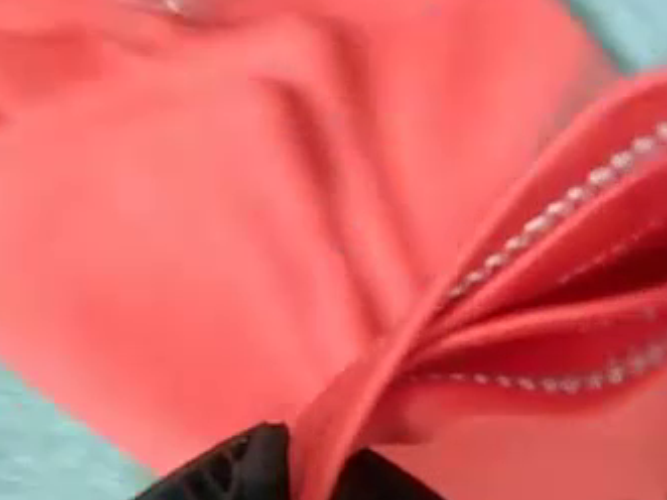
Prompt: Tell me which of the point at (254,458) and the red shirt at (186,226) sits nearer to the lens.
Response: The point at (254,458)

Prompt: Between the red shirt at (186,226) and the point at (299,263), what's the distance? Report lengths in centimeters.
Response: 2.4 cm

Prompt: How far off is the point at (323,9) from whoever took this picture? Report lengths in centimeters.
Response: 17.8 cm

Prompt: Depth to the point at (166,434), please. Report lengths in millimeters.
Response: 192 mm

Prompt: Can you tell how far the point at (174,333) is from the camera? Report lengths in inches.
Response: 7.4 in

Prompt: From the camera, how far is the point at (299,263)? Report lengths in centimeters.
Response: 18.2 cm

